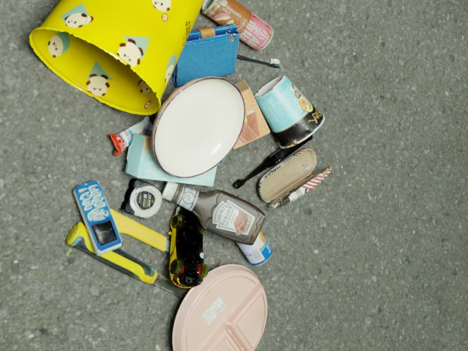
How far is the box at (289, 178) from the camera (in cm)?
122.0
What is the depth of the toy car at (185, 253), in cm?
109.6
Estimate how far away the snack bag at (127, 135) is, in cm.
106.7
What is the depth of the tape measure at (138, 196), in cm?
107.2
